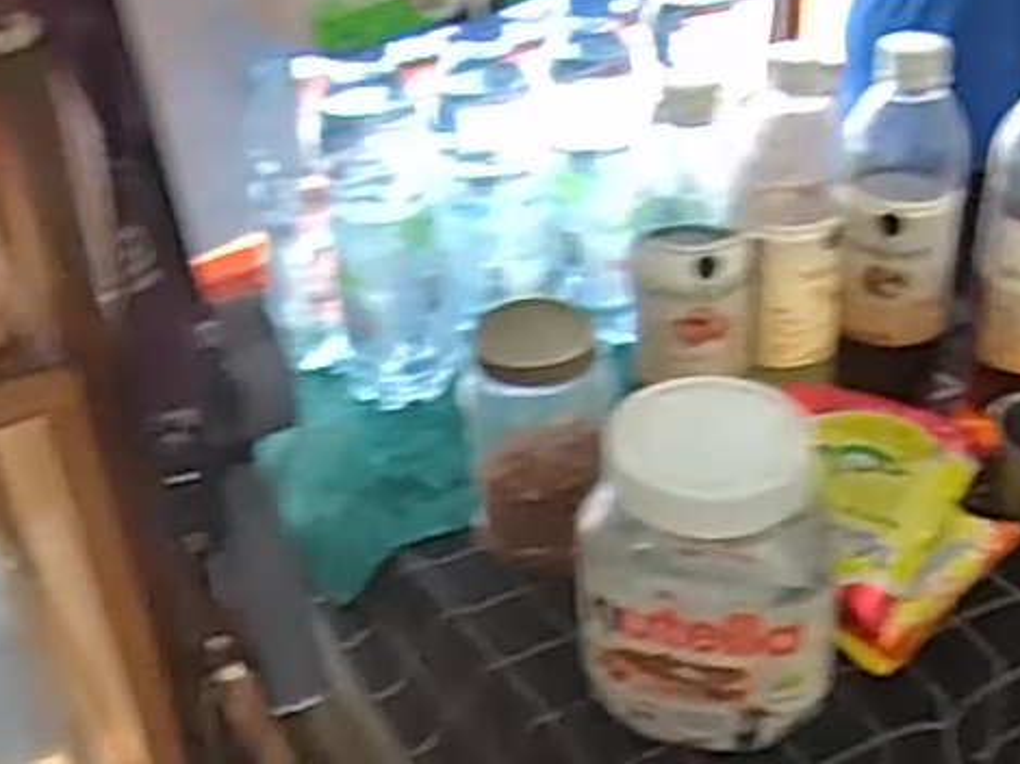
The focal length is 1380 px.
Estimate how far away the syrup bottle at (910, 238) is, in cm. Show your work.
Opposite edges: (910, 30), (898, 400)
Real size ≈ 20.7 cm
Size in the image = √((910 − 898)² + (400 − 30)²) = 370 px
Distance from the camera = focal length × real size ÷ size in the image = 1380 × 20.7 ÷ 370 = 77.2 cm
